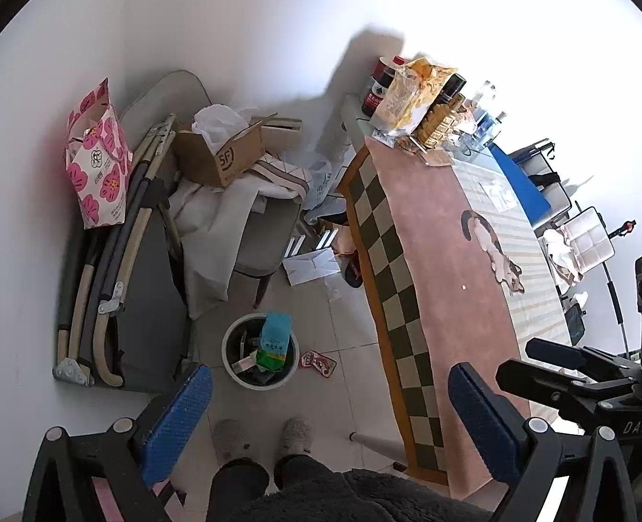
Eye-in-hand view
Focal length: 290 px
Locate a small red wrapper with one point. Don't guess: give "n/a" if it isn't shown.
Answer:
x=320, y=364
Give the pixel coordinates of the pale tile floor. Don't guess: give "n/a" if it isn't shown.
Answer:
x=355, y=384
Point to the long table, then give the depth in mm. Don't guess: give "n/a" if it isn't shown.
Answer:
x=448, y=300, 587 mm
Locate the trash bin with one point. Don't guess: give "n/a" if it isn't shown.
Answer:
x=260, y=352
